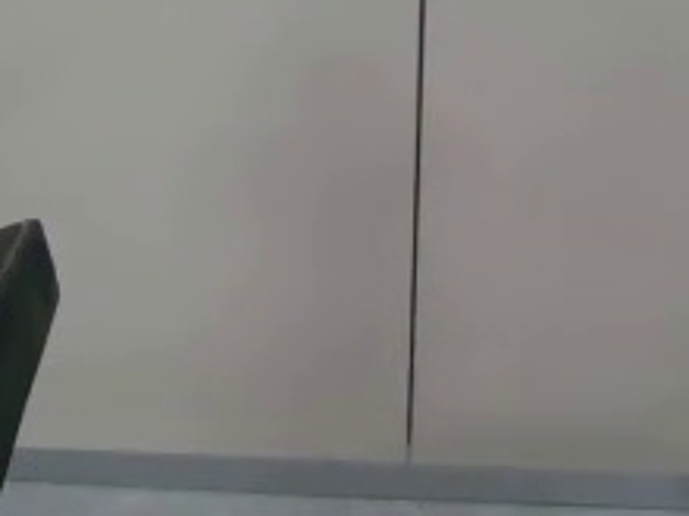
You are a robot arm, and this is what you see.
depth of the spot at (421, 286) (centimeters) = 70.1
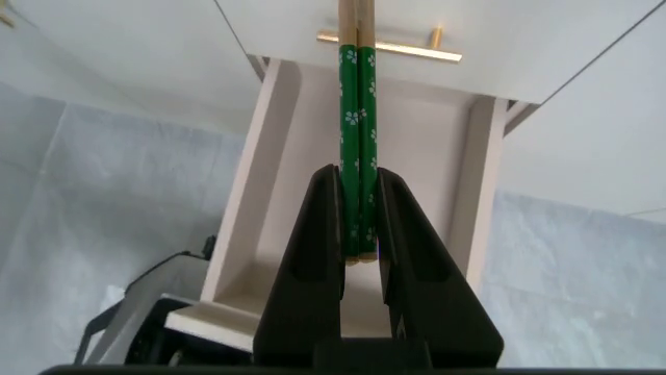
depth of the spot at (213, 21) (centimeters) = 39.3
